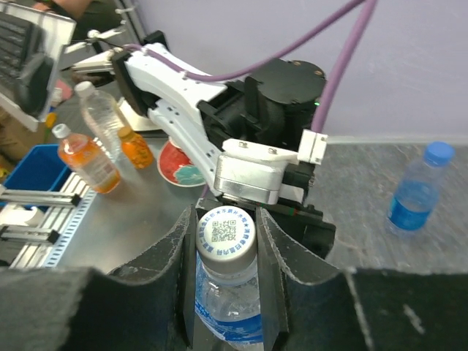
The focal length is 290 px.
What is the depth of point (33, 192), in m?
0.800
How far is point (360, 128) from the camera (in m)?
0.752
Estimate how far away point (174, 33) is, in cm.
64.4
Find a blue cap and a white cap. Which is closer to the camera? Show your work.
Blue cap: pixel (439, 152), depth: about 38.4 cm
White cap: pixel (227, 232), depth: about 12.0 cm
Depths: 12.0 < 38.4
Closer to the camera: white cap
